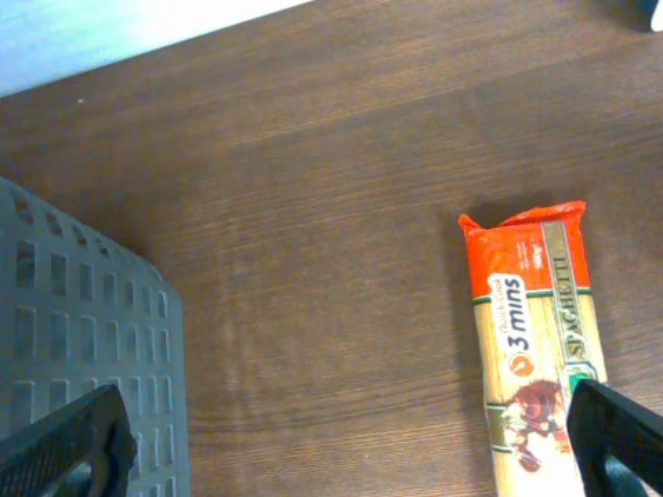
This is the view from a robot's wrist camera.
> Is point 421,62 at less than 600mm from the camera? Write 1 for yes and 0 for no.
1
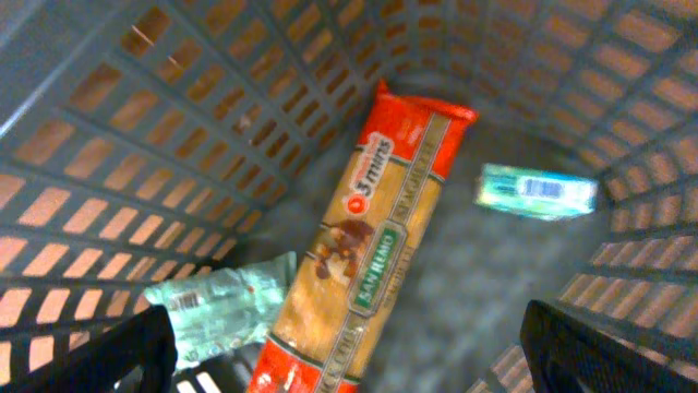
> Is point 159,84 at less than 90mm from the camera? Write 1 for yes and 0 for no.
0
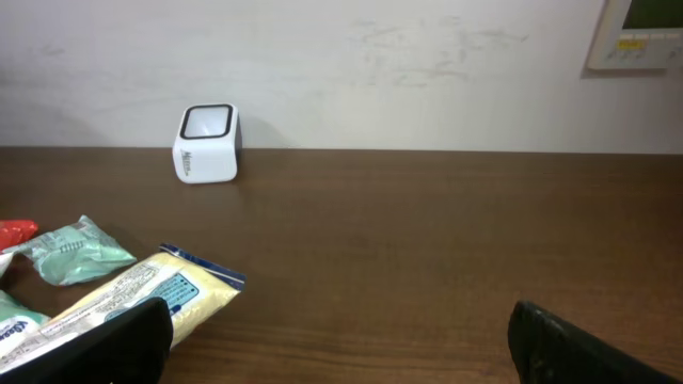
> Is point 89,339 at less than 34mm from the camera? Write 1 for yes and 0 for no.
0
